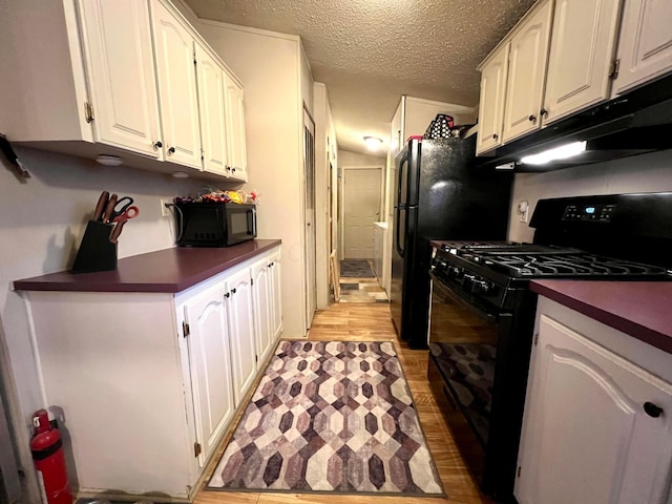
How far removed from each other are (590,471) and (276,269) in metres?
2.04

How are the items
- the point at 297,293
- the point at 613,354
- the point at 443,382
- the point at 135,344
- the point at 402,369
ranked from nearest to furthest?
1. the point at 613,354
2. the point at 135,344
3. the point at 443,382
4. the point at 402,369
5. the point at 297,293

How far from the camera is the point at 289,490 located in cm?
118

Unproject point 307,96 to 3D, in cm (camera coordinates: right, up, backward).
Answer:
(-28, 150, -263)

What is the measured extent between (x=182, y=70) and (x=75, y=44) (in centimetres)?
64

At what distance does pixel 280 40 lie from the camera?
2.21 metres

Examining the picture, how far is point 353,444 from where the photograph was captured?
141 cm

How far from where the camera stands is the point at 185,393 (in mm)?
1074

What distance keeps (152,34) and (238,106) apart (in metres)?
0.96

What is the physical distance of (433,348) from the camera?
1.77m

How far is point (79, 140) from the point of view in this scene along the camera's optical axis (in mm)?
921

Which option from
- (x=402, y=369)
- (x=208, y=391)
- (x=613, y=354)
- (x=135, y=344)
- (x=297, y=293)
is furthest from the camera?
(x=297, y=293)

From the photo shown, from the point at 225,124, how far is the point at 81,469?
6.59 feet

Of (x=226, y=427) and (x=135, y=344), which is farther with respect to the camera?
(x=226, y=427)

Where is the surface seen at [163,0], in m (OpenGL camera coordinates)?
(-0.79, 1.15, -1.25)

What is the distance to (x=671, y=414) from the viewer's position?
546 mm

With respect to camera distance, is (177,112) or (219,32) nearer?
(177,112)

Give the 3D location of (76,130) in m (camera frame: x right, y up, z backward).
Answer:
(-0.86, 0.40, -0.91)

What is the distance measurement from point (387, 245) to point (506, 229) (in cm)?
170

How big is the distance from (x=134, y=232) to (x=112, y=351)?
2.47ft

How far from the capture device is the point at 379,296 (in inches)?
149

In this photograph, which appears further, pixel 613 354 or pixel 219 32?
pixel 219 32

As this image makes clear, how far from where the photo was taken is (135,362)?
41.3 inches
